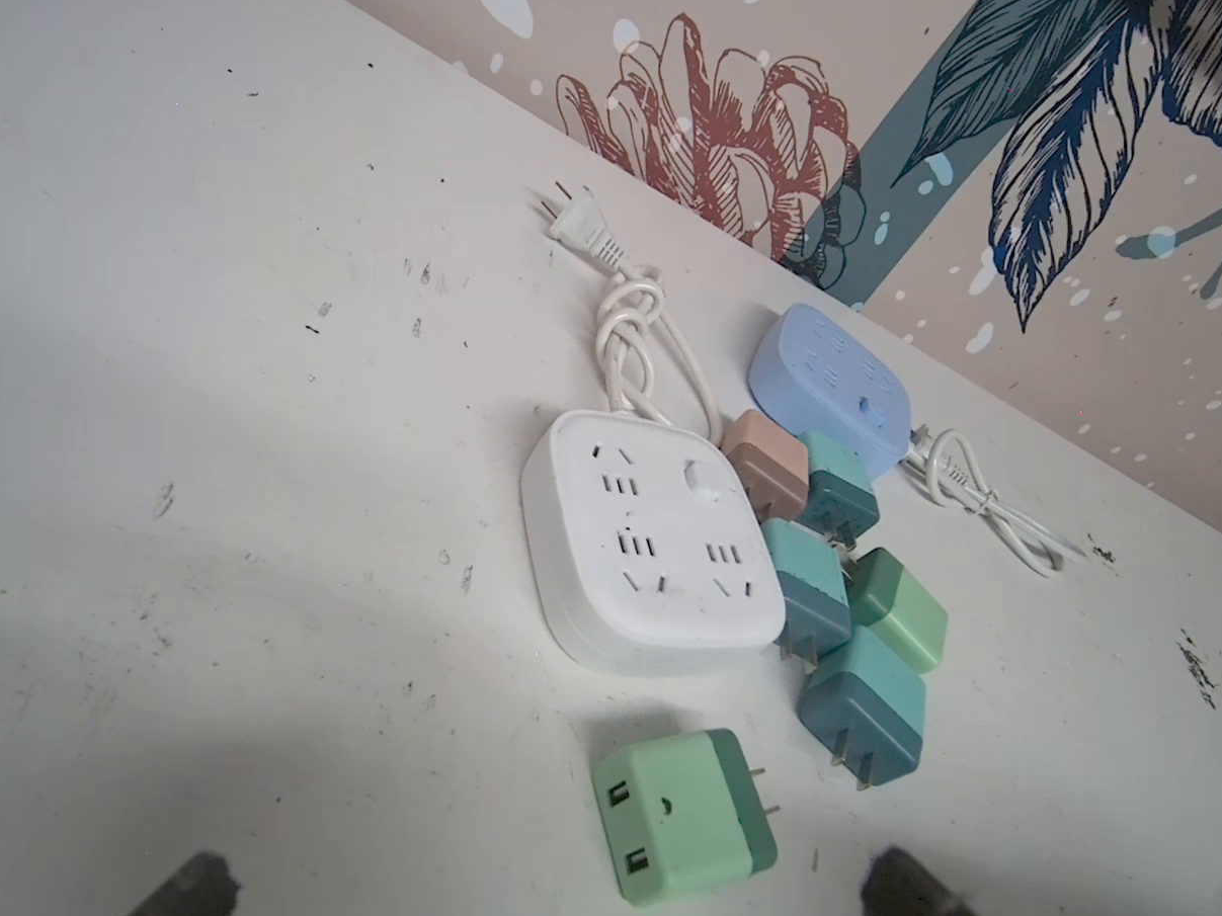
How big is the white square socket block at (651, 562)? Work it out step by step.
True span ≈ 10.0 cm
Opposite edges: (613, 414), (681, 674)
Span in the image = sqrt((681 - 613)^2 + (674 - 414)^2) = 269 px
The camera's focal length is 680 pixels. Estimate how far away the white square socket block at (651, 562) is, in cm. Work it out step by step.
Depth = focal length * true span / span in the image = 680 * 10.0 / 269 = 25.3 cm
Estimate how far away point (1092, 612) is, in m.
0.463
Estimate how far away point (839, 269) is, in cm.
56.9
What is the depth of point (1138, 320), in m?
0.583
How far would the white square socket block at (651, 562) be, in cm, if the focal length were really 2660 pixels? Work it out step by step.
Depth = focal length * true span / span in the image = 2660 * 10.0 / 269 = 98.9 cm
